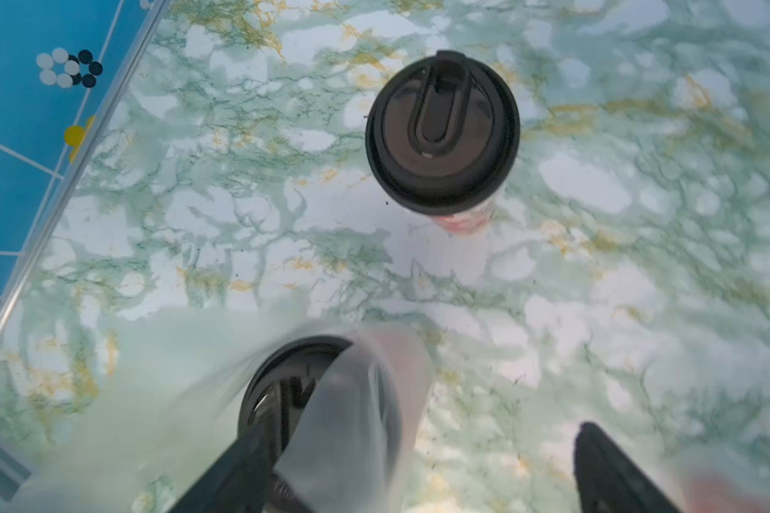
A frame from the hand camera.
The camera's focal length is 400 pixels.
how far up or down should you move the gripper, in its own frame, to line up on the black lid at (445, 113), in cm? up by 3.9
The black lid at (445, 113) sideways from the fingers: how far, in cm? right by 1.7
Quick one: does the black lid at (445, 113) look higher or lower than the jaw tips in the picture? higher
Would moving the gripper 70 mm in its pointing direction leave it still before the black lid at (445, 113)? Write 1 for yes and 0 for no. 1
